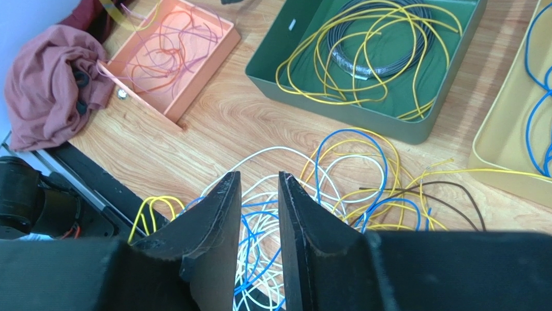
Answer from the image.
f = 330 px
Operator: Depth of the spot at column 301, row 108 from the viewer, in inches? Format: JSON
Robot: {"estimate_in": 16}
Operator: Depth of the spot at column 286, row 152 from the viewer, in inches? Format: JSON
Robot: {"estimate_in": 15}
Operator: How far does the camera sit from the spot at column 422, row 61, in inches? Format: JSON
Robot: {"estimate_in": 14}
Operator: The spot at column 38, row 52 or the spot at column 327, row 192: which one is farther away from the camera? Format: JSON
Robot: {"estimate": "spot at column 38, row 52"}
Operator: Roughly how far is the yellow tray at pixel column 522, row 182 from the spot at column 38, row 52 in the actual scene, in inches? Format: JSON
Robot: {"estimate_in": 27}
